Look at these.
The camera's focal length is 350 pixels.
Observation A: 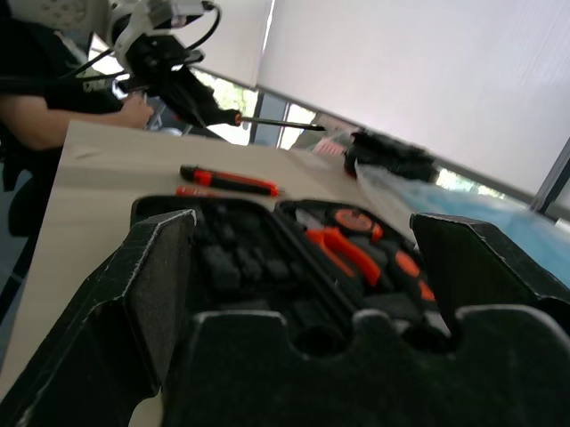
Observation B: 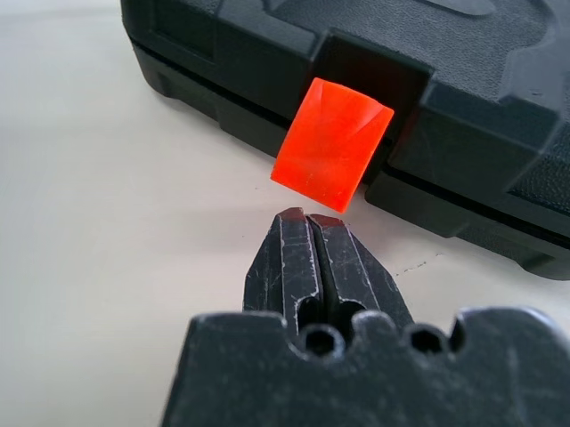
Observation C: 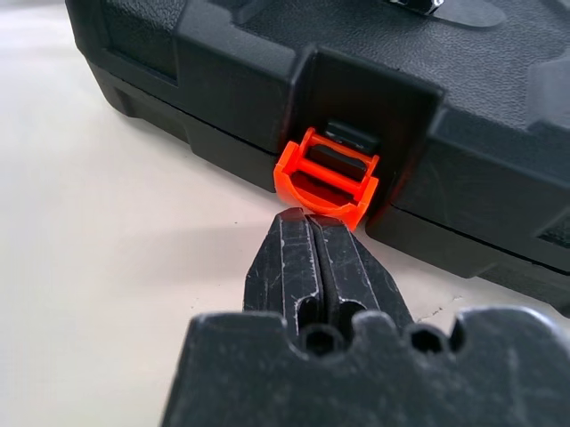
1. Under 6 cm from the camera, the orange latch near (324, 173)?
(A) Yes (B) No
(B) No
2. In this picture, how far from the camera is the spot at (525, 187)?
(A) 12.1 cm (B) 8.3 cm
(B) 8.3 cm
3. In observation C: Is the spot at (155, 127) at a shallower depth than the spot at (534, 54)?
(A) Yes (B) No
(B) No
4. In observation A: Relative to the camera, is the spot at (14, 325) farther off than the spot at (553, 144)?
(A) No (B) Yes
(A) No
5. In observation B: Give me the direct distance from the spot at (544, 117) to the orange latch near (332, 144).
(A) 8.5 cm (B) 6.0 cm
(B) 6.0 cm
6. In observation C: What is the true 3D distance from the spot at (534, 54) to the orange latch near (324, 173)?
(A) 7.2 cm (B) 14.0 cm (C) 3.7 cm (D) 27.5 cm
(A) 7.2 cm
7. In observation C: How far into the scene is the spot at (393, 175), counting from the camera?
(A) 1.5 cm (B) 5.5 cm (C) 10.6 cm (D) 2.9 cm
(C) 10.6 cm
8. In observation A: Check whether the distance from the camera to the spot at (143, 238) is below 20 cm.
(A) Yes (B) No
(A) Yes
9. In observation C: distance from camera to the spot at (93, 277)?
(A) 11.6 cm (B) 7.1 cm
(A) 11.6 cm
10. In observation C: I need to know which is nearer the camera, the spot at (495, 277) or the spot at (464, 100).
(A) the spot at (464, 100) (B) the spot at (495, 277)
(A) the spot at (464, 100)
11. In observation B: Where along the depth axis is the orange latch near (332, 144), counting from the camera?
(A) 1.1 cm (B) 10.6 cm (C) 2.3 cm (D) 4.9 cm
(B) 10.6 cm
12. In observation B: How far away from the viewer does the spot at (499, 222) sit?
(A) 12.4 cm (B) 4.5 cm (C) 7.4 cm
(A) 12.4 cm
